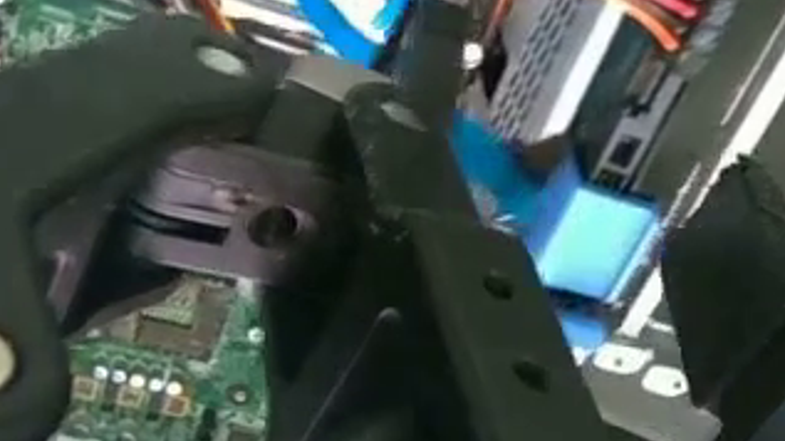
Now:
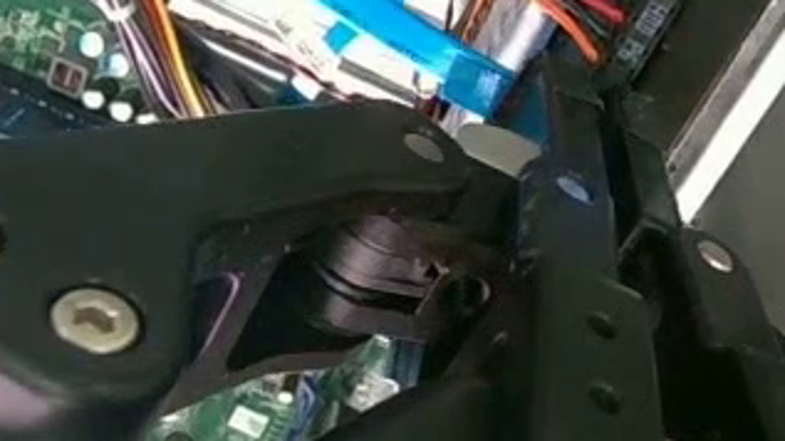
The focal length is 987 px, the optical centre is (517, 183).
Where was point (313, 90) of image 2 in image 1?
hidden
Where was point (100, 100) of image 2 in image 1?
hidden
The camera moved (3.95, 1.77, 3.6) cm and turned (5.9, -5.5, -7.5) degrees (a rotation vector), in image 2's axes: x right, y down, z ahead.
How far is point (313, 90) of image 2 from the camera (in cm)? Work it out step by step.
Match in image 1: hidden, so can't triangulate
Depth by eye ~ 26.6 cm
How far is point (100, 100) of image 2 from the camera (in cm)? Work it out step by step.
Match in image 1: hidden, so can't triangulate
Depth by eye ~ 30.5 cm
